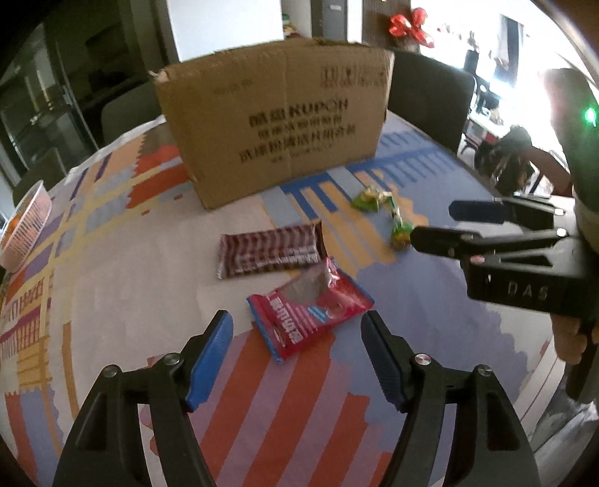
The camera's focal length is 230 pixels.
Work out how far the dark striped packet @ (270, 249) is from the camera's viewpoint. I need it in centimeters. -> 19.8 centimeters, roughly.
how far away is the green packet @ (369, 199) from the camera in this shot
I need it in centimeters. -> Depth: 22.0 centimeters.
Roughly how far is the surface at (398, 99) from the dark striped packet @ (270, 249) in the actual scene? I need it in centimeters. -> Close to 73.7 centimeters.
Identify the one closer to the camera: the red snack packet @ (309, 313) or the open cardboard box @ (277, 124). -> the red snack packet
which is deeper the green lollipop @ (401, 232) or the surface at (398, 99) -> Farther: the surface at (398, 99)
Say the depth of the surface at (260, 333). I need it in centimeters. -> 16.6 centimeters.
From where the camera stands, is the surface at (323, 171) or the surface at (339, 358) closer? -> The surface at (339, 358), by the look of it.
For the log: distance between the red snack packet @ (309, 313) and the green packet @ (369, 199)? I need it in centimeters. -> approx 13.2 centimeters
